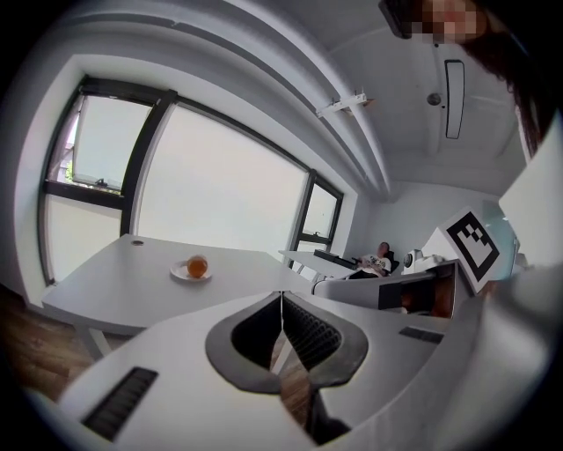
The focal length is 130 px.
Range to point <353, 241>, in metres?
Looks like 2.19m.
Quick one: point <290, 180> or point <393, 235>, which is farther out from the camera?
My answer is point <393, 235>.
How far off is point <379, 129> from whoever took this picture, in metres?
Roughly 1.86m.
